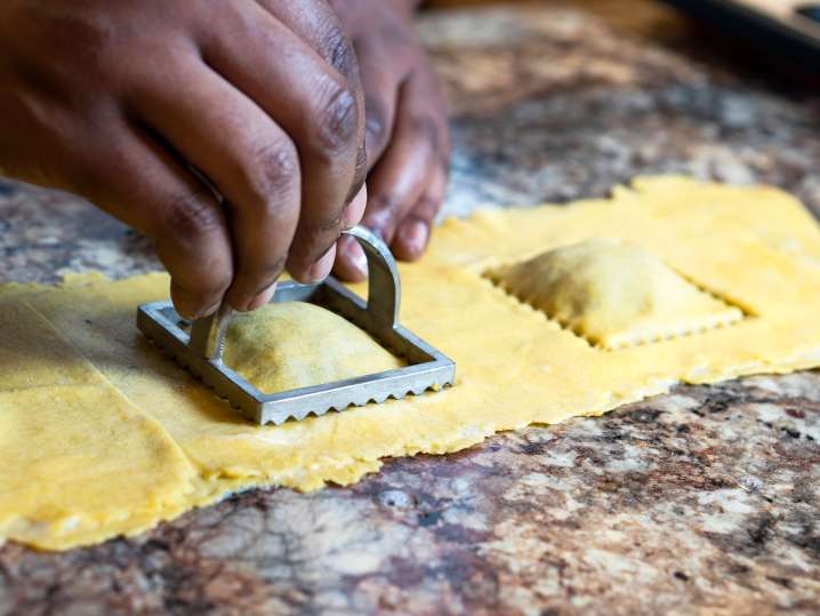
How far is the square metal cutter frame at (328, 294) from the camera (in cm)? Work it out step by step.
Edge pixels: (142, 334), (387, 246)
Physical size ≈ 6.9 cm
Apparent size = sqrt((387 - 142)^2 + (334 - 246)^2) = 260 px
Focal length ≈ 1650 px
Distance from the camera = focal length * physical size / apparent size = 1650 * 6.9 / 260 = 43.8 cm
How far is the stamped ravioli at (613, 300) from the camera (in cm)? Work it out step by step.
Edge pixels: (485, 273), (742, 317)
Physical size ≈ 8.0 cm
Apparent size = sqrt((742 - 485)^2 + (317 - 273)^2) = 261 px
Distance from the camera = focal length * physical size / apparent size = 1650 * 8.0 / 261 = 50.6 cm
